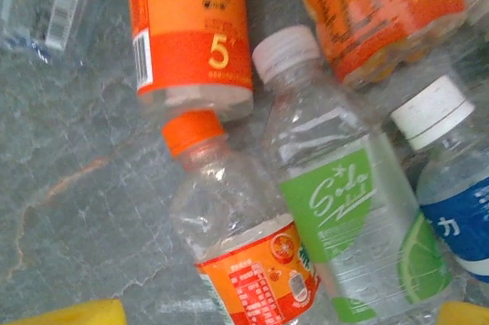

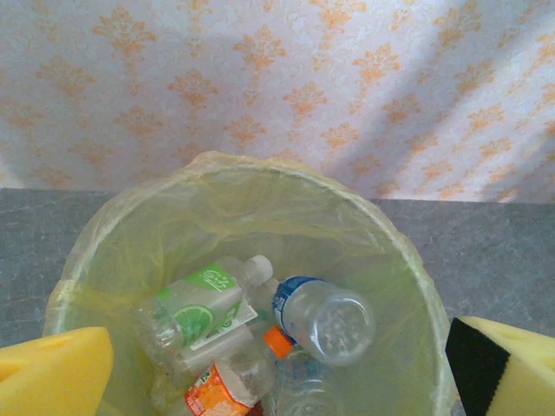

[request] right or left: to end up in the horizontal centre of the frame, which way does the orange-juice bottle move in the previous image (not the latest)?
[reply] left
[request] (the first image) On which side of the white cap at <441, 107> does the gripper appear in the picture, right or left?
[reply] left
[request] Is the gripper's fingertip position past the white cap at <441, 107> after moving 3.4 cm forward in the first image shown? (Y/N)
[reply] N
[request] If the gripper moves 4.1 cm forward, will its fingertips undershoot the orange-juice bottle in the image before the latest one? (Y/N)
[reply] Y
